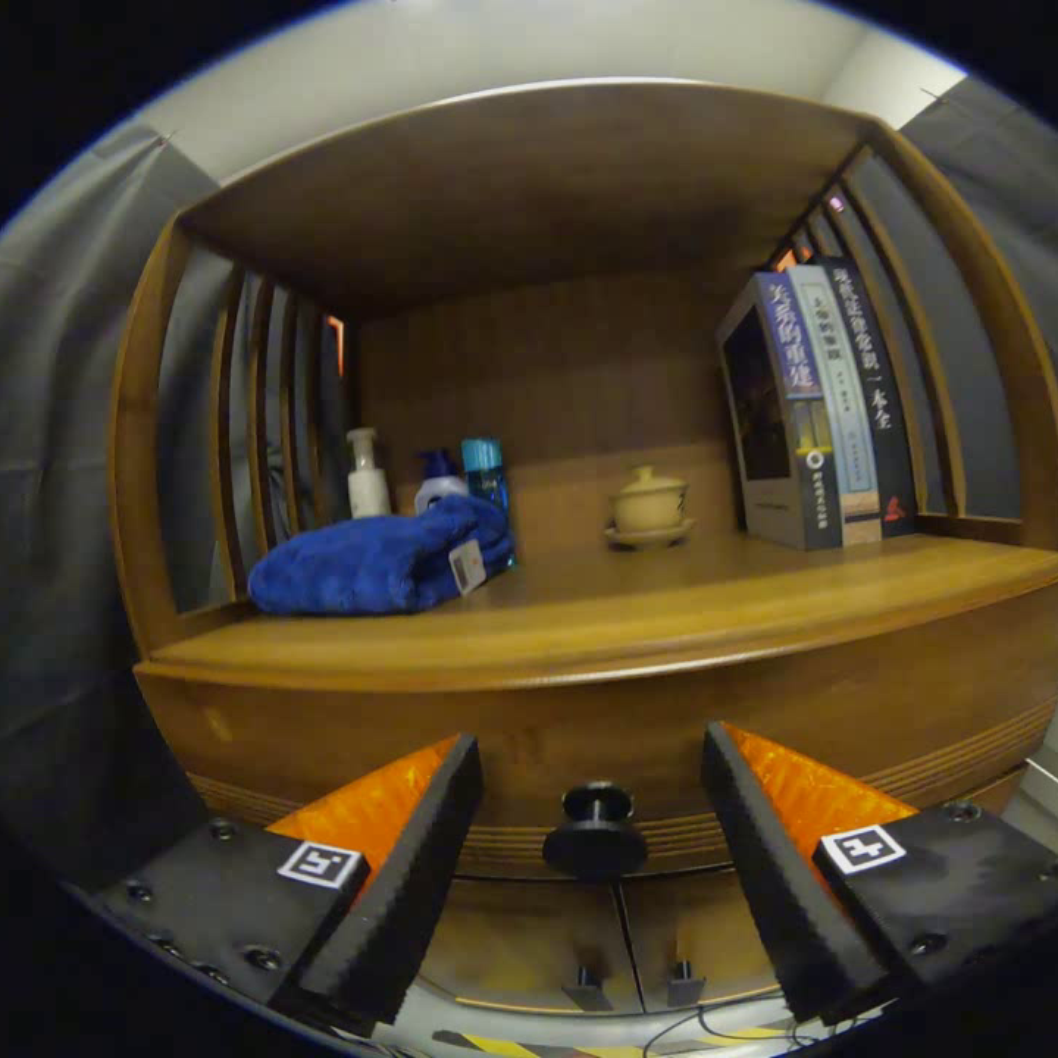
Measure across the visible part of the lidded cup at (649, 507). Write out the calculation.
Physical size ≈ 7.3 cm
Opposite edges: (612, 507), (685, 507)
Size in the image = 685 - 612 = 73 px
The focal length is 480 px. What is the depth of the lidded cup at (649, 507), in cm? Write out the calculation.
Distance = focal length · physical size / size in the image = 480 · 7.3 / 73 = 48.0 cm
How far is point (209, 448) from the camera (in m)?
0.32
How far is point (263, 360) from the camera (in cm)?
37.2
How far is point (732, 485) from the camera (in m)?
0.56
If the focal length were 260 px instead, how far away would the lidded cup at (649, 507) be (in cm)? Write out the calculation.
Distance = focal length · physical size / size in the image = 260 · 7.3 / 73 = 26.0 cm
